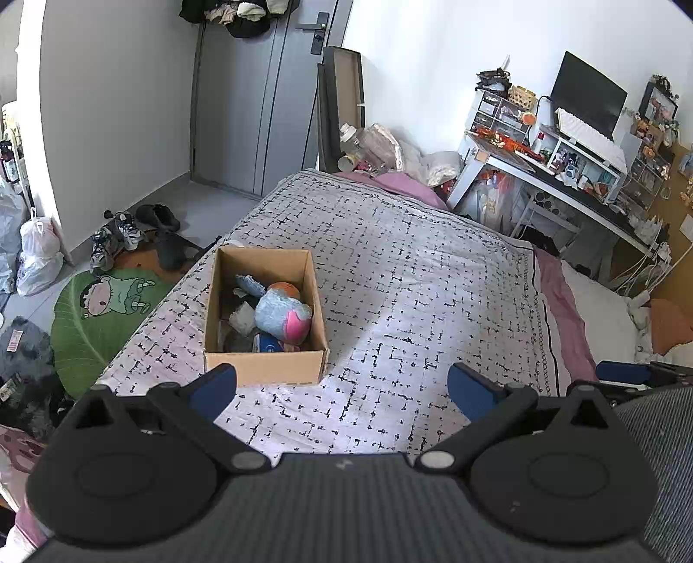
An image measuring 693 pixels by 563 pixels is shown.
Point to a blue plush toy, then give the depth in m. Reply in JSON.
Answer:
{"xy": [281, 315], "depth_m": 0.441}

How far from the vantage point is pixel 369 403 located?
45.0cm

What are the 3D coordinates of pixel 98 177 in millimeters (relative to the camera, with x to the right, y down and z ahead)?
(-1076, -489, 1055)

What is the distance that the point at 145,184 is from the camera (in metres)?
1.384

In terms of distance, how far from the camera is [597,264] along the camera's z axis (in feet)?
4.240

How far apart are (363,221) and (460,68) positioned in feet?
2.899

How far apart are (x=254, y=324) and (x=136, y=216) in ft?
4.301

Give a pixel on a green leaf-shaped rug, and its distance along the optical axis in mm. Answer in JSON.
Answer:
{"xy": [93, 323], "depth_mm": 906}

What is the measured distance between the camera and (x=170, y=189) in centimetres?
157.5

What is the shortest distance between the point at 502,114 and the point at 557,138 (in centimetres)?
23.6

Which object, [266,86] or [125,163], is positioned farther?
[266,86]

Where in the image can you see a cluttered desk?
(576, 182)

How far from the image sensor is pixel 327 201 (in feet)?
2.781

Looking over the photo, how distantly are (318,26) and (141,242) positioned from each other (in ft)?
4.044

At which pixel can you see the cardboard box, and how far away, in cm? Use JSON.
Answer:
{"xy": [263, 367], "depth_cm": 39.5}

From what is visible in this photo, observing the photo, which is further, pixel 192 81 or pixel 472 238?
pixel 192 81

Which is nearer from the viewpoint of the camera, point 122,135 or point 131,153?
point 122,135

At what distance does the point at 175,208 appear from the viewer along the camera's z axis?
1508mm

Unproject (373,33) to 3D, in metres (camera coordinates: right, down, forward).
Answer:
(0.128, -1.082, 1.049)

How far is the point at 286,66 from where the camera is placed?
123.0cm

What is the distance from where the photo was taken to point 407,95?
3.914ft
